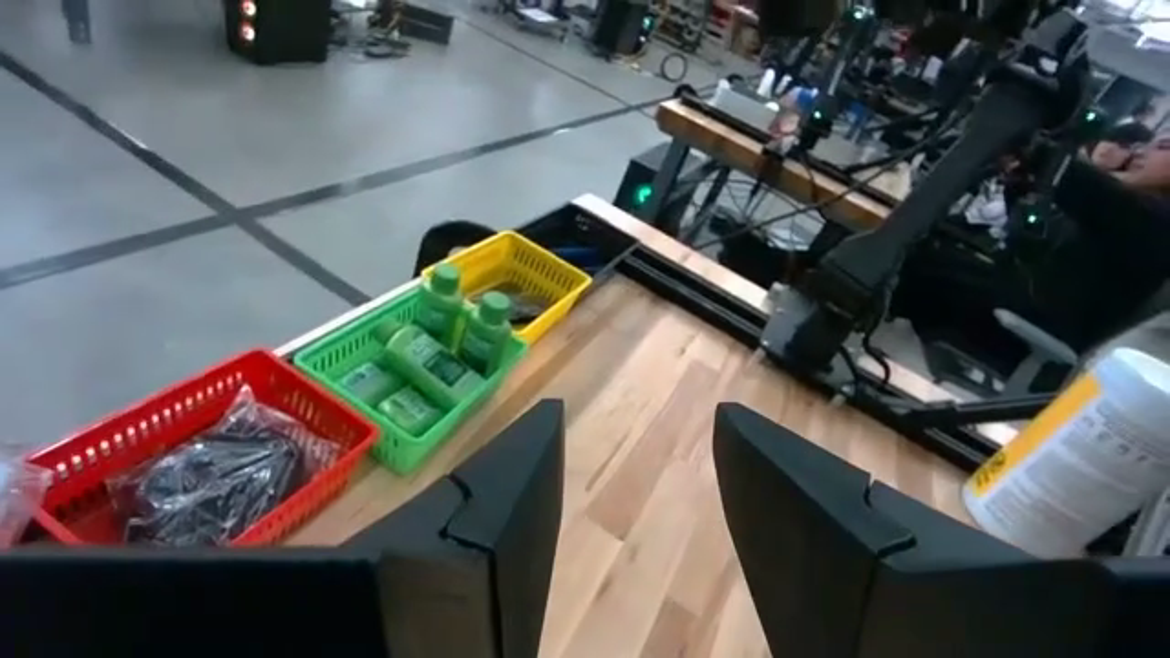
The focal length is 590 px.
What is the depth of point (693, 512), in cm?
50.1
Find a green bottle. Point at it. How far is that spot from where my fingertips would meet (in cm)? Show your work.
Where the fingertips would meet: at (643, 437), depth ≈ 11.0 cm
Green bottle: at (489, 329), depth ≈ 47.1 cm
Ahead = object depth - fingertip depth = 47.1 - 11.0 = 36.1 cm
Right of the fingertips ≈ -8.9 cm
Down from the fingertips ≈ -2.2 cm
Distance = √(ahead² + right² + down²) = √(36.1² + (-8.9)² + (-2.2)²) = 37.2 cm
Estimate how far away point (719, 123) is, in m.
1.846
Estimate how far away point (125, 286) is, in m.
1.593
